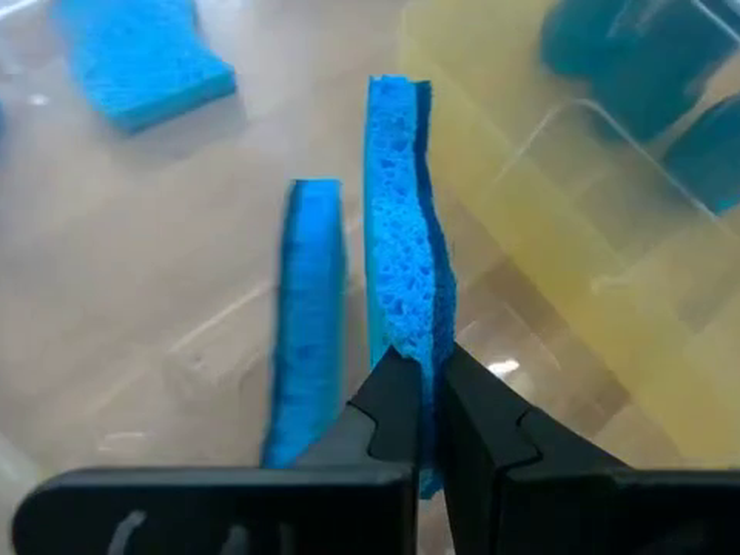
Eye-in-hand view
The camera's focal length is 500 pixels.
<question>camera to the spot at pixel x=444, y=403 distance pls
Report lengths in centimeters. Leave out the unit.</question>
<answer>8.5</answer>
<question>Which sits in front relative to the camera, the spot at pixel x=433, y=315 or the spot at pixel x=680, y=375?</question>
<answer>spot at pixel x=433, y=315</answer>
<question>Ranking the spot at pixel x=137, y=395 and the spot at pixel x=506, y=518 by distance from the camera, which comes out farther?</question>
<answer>spot at pixel x=137, y=395</answer>
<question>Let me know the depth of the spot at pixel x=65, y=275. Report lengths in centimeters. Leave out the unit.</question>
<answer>22.5</answer>
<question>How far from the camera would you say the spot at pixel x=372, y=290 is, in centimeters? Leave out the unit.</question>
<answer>10.6</answer>
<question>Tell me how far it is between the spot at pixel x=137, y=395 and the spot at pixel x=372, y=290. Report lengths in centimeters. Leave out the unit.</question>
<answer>15.0</answer>
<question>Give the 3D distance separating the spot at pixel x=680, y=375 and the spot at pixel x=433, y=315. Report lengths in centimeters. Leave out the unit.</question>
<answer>19.7</answer>
